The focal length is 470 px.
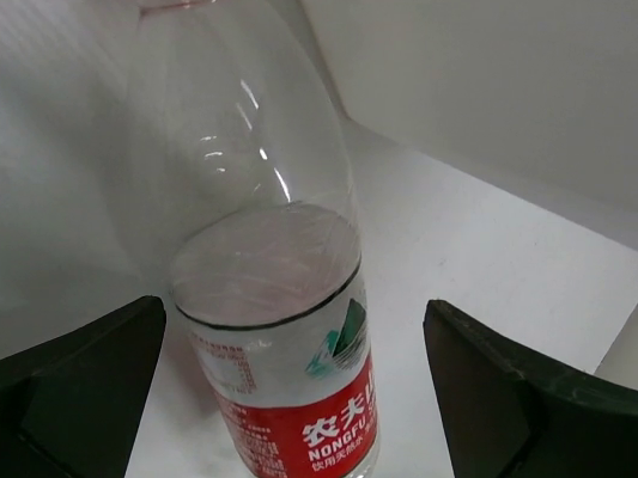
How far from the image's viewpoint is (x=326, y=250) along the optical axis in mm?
138

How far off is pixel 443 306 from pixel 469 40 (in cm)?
7.0

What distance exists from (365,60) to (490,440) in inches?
4.61

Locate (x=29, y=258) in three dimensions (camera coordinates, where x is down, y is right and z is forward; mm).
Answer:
(6, -85, 135)

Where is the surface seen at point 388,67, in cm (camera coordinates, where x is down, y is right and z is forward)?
(-5.3, 2.1, 14.7)

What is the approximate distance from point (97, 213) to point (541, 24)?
0.419ft

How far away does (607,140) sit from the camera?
10.3 cm

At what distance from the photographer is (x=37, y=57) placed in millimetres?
119

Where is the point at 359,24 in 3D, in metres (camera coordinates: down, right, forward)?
(-0.065, 0.012, 0.144)

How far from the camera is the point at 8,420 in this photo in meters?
0.074

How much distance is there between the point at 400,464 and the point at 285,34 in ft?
1.117

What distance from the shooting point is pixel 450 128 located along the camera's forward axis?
0.475 feet

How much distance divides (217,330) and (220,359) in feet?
0.041

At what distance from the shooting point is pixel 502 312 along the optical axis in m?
0.397

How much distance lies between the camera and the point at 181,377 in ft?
0.622

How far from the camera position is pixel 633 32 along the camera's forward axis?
0.283 feet

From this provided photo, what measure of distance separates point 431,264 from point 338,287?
167mm

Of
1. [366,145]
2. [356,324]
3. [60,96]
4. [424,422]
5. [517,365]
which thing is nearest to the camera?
[517,365]

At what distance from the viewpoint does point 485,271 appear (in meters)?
0.346

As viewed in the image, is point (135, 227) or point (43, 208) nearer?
point (43, 208)

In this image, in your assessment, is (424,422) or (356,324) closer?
(356,324)

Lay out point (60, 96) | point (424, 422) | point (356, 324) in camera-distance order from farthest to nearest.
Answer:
point (424, 422) > point (356, 324) > point (60, 96)

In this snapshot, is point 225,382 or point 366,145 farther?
point 366,145
